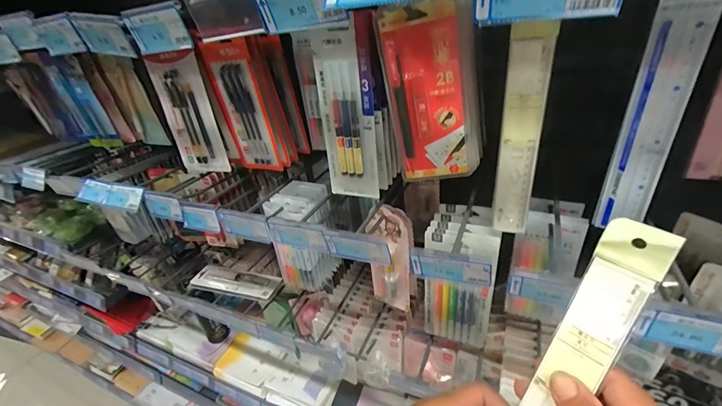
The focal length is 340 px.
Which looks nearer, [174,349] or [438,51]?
[438,51]

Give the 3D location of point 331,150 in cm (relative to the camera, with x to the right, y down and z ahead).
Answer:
(-3.7, -6.6, 42.2)

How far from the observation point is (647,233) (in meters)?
0.22

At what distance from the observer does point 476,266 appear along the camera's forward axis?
34.2cm

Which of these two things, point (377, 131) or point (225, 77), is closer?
point (377, 131)

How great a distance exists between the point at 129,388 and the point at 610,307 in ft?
6.14

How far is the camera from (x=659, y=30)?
28.1 centimetres

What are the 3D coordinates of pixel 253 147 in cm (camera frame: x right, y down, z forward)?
(-17.0, -8.8, 53.2)

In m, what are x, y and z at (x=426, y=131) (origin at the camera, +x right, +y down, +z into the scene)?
(0.071, -0.077, 0.361)

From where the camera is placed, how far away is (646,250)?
0.22m

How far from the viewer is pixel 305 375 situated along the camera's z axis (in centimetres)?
90.7

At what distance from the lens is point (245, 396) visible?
93.6 centimetres

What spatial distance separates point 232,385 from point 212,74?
83.9 centimetres

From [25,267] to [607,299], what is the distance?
5.755 feet

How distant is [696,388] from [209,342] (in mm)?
1096

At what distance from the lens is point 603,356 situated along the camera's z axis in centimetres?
22.5

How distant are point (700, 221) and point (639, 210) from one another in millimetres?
182

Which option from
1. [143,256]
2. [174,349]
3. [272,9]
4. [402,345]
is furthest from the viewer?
[174,349]

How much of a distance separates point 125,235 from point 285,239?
62.9 centimetres

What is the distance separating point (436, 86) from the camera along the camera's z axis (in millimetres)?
338

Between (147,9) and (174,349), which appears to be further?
(174,349)

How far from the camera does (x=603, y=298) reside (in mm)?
231

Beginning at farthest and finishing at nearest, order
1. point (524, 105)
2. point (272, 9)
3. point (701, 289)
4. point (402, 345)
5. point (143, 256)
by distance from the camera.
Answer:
point (143, 256) → point (402, 345) → point (701, 289) → point (524, 105) → point (272, 9)
